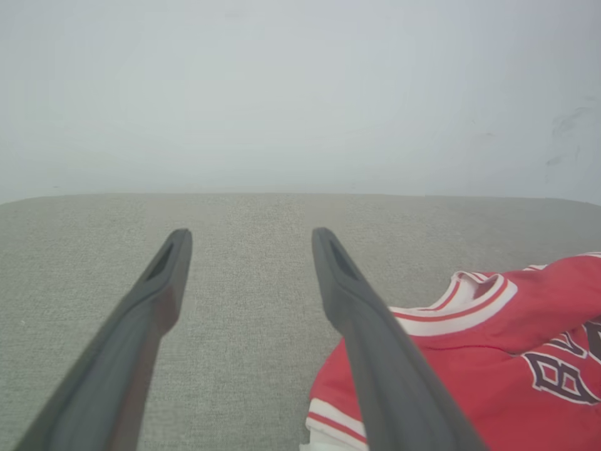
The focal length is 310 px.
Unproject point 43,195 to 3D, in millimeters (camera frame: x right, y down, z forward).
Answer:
(-544, -64, 576)

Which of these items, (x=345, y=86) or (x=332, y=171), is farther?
(x=332, y=171)

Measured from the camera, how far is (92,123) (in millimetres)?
522

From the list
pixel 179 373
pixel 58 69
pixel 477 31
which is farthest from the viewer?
pixel 477 31

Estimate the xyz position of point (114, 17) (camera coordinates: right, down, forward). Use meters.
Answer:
(-0.303, -0.342, 0.446)

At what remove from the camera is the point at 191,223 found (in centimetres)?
38.1

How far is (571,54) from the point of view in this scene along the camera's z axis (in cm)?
63.3

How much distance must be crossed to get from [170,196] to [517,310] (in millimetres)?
425

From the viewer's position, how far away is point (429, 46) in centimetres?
57.4

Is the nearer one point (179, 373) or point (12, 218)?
point (179, 373)

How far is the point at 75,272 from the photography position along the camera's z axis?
285 millimetres

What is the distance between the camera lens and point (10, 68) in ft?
1.466

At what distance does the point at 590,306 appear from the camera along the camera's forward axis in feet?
0.799

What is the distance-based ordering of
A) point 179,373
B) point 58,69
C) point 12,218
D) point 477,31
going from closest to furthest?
point 179,373 → point 12,218 → point 58,69 → point 477,31

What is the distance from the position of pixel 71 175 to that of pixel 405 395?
28.15 inches

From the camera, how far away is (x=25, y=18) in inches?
16.39

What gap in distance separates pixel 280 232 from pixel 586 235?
449 millimetres

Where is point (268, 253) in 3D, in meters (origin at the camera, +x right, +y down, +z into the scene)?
(-0.037, 0.031, 0.344)

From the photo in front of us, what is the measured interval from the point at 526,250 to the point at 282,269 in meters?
0.315

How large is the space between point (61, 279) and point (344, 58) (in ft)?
1.811

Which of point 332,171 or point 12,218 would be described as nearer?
point 12,218

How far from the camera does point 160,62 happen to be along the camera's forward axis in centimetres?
49.6

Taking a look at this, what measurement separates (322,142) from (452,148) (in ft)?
0.949
